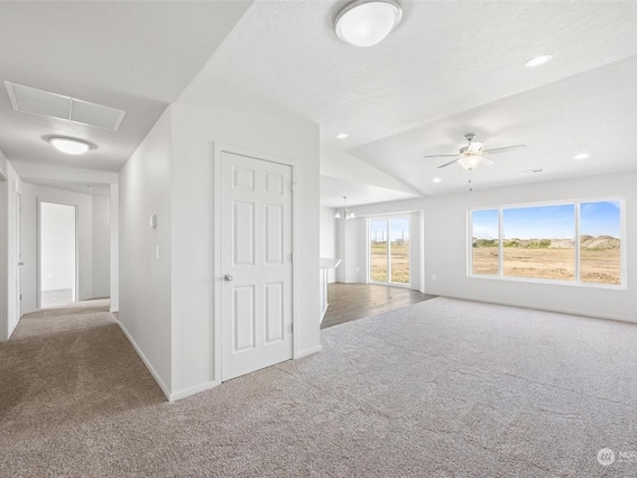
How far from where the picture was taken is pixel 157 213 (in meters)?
2.82

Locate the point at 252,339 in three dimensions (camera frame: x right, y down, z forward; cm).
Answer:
(-62, 96, 289)

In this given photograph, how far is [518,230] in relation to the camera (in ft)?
20.0

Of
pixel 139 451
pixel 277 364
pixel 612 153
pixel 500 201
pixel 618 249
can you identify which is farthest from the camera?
pixel 500 201

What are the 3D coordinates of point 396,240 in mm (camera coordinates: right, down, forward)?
(2228, 52, 8553)

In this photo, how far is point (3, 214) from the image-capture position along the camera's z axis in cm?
393

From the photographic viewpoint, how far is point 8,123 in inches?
116

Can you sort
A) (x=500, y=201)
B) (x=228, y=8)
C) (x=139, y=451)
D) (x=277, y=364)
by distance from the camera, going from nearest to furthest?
1. (x=228, y=8)
2. (x=139, y=451)
3. (x=277, y=364)
4. (x=500, y=201)

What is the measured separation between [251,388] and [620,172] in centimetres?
637

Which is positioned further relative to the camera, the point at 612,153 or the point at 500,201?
the point at 500,201

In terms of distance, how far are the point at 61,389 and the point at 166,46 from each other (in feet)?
9.37

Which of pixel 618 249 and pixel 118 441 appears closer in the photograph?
pixel 118 441

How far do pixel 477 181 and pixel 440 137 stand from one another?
7.19 ft

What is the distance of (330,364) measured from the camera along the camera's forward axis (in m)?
3.09

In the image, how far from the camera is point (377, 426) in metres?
2.04

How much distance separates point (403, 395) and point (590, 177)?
17.5ft

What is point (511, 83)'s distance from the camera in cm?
245

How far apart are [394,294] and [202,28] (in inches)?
257

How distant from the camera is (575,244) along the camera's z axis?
212 inches

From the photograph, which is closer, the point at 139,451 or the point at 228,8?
the point at 228,8

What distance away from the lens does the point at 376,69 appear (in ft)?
7.28

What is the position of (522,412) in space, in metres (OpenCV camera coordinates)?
(1.51, 1.29, 2.21)

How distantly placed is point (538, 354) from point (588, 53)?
2.97m
